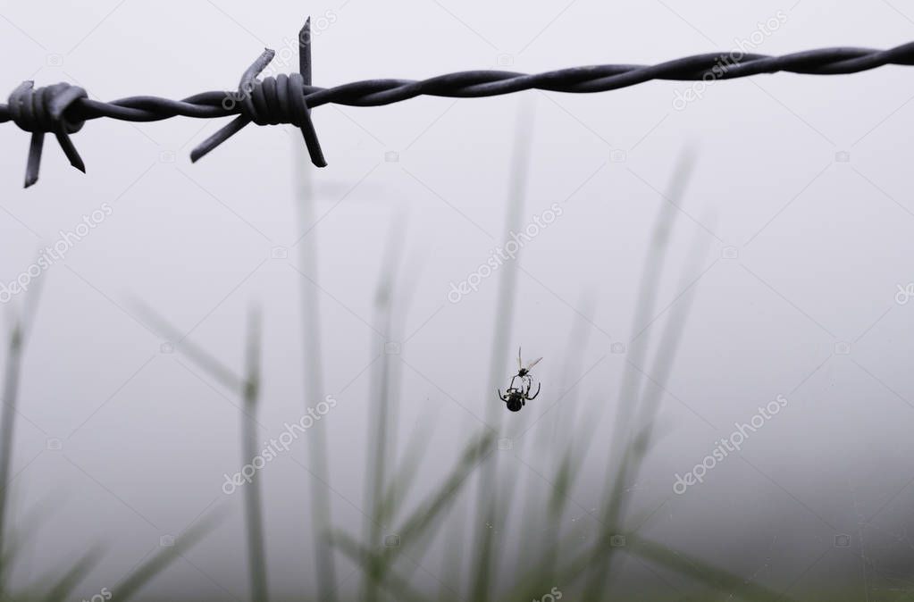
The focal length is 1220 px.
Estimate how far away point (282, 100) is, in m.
0.246
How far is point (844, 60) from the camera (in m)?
0.232
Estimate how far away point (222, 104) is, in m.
0.254
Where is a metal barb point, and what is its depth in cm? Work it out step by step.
Pixel: (271, 102)
Edges: (194, 162), (309, 69)
Size in the image = √((309 − 194)² + (162 − 69)²) = 148 px
Physical size ≈ 3.0 cm
Distance = focal length × physical size ÷ size in the image = 1220 × 3.0 ÷ 148 = 24.7 cm
